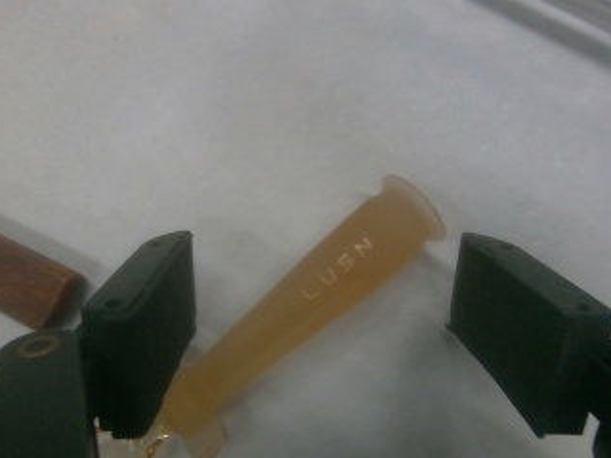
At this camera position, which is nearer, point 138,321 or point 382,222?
point 138,321

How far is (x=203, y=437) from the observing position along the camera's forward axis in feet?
0.316

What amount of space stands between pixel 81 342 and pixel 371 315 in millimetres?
71

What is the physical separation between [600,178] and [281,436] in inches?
4.40

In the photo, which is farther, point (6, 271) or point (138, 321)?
point (6, 271)

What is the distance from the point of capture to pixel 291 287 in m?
0.101

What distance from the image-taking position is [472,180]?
11.8 cm

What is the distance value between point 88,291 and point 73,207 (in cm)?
2.4

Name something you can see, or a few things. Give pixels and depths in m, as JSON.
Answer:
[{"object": "white table", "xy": [168, 94], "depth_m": 0.119}, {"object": "translucent amber handle", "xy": [312, 287], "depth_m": 0.099}]

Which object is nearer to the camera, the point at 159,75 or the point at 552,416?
the point at 552,416

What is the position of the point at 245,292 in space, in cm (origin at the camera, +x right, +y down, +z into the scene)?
(-1.6, 1.7, 10.9)

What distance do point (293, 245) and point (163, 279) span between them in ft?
0.152

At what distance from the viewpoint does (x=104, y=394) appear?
6.1cm

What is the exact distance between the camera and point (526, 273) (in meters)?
0.075

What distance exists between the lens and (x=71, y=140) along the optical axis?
115 mm

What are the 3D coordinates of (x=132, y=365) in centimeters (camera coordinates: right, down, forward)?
(-2.6, 2.1, 6.1)

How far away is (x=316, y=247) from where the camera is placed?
0.106 m

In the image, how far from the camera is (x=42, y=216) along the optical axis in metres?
0.110
